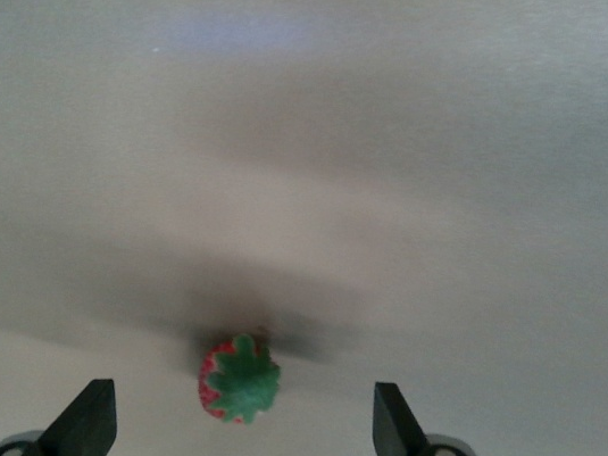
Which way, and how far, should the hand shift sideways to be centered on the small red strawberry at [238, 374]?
4 millimetres to the left
